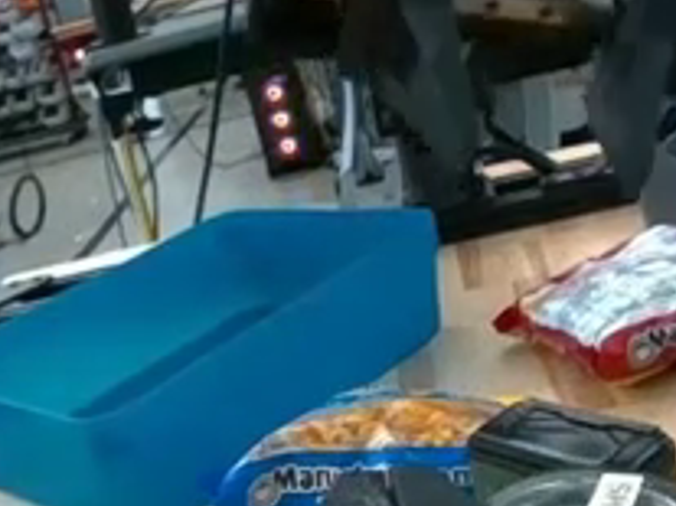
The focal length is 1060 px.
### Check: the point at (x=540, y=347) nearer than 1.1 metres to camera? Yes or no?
yes

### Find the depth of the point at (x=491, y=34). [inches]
approximately 15.2 inches

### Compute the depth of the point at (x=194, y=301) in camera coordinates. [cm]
approximately 68.8 centimetres

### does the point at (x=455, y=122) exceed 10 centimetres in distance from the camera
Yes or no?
yes

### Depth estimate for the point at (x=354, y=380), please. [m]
approximately 0.557 metres

